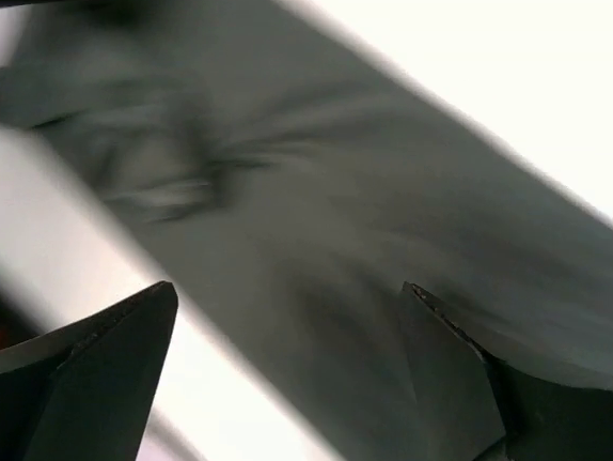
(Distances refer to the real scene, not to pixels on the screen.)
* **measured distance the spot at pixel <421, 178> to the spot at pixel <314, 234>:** 65 mm
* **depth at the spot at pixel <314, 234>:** 234 mm
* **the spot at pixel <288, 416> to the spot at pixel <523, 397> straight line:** 223 mm
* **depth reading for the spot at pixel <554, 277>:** 189 mm
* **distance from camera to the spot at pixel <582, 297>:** 186 mm
